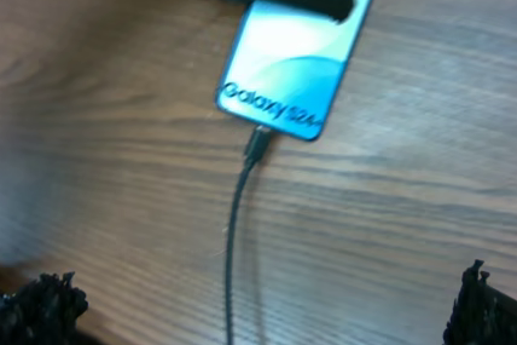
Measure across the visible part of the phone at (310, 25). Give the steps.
Actual size ≈ 7.4 cm
Edge pixels: (252, 3), (354, 42)
Size in the image = √((354 - 252)² + (42 - 3)²) = 109 px
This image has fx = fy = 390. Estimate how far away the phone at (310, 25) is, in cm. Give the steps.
Distance from the camera = focal length × actual size / size in the image = 390 × 7.4 / 109 = 26.5 cm
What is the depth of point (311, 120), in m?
0.262
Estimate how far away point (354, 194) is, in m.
0.262
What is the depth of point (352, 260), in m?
0.262
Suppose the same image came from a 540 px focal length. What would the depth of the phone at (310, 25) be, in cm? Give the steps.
Distance from the camera = focal length × actual size / size in the image = 540 × 7.4 / 109 = 36.7 cm
